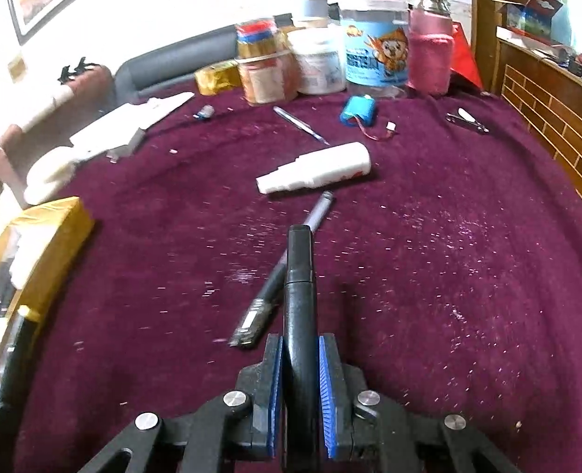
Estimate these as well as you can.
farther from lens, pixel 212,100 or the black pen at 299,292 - Pixel 212,100.
